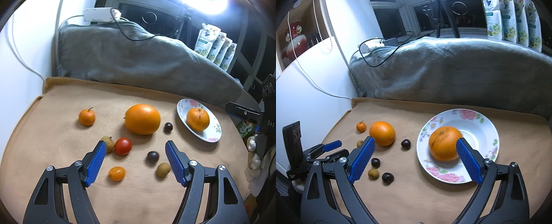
Estimate depth: the point at [174, 135].
A) 0.248 m B) 0.370 m
A)

What is the depth value of the red tomato @ [123, 146]?
A) 0.176 m B) 0.019 m C) 0.040 m D) 0.084 m
A)

Say the depth of the grey blanket @ [138, 60].
A) 0.060 m B) 0.127 m C) 0.267 m D) 0.563 m
C)

